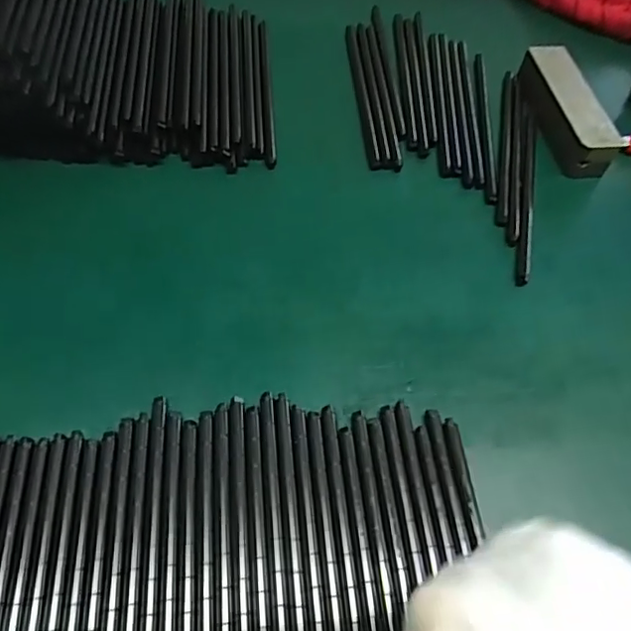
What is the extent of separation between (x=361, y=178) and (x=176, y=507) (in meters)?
0.255

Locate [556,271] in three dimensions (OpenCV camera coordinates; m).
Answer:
(0.158, -0.029, 0.369)

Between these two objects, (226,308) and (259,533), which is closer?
(259,533)

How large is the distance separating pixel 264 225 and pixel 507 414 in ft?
0.627

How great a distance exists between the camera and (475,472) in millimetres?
286

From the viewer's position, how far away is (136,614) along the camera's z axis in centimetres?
23.9

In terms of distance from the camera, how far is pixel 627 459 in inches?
11.98

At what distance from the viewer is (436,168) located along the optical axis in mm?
413

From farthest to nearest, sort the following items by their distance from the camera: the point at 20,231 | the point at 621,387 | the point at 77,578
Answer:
1. the point at 20,231
2. the point at 621,387
3. the point at 77,578

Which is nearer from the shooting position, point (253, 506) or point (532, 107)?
point (253, 506)

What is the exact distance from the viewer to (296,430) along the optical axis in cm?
28.9

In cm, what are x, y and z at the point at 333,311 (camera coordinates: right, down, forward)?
(1.1, -0.3, 33.6)

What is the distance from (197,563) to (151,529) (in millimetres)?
27

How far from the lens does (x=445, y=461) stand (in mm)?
285

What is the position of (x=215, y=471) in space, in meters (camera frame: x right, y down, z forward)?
(-0.049, 0.076, 0.274)

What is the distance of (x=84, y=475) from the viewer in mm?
270

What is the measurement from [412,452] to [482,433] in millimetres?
43

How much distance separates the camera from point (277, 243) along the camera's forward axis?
365mm

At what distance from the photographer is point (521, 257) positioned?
370mm

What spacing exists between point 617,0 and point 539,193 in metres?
0.277

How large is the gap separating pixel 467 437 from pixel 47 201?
306mm

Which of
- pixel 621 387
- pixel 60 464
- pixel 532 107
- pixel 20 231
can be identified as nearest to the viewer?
pixel 60 464

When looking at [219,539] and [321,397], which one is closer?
[219,539]
